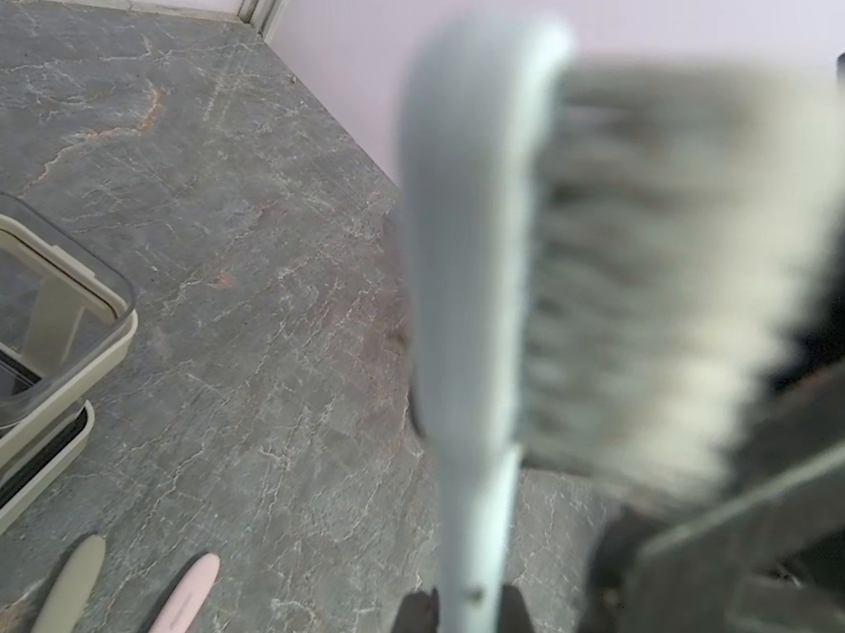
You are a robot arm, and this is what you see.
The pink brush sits 26.6 centimeters from the camera.
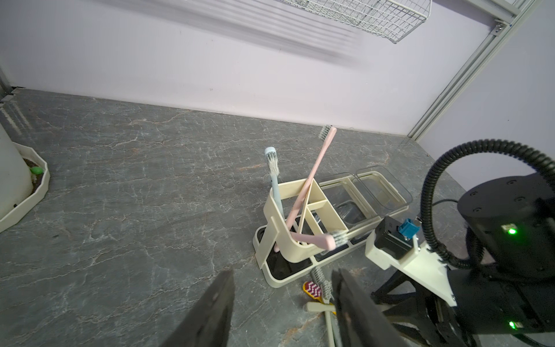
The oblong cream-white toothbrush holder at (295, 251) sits 20.1 centimeters from the camera.
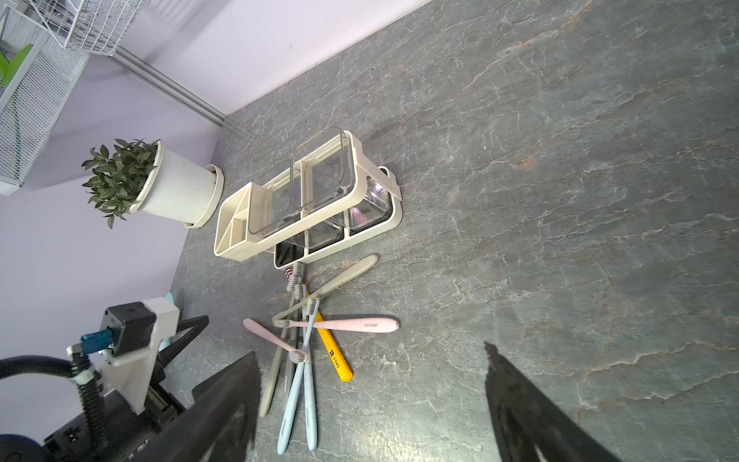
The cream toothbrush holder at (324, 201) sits 27.6 centimeters from the camera.
